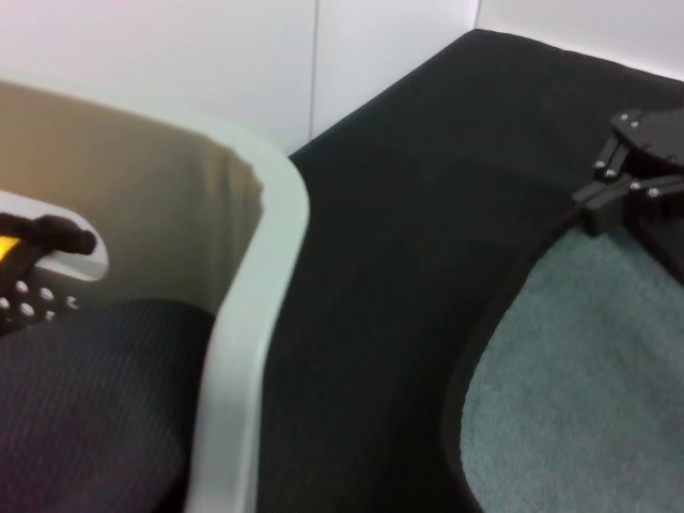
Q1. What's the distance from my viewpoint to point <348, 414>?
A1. 0.343 metres

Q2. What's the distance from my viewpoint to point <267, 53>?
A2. 0.467 metres

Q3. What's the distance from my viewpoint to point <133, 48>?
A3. 0.354 metres

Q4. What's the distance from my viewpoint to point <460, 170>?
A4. 0.564 metres

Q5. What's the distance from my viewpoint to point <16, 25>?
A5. 0.291 metres

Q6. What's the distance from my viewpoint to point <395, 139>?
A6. 0.597 metres

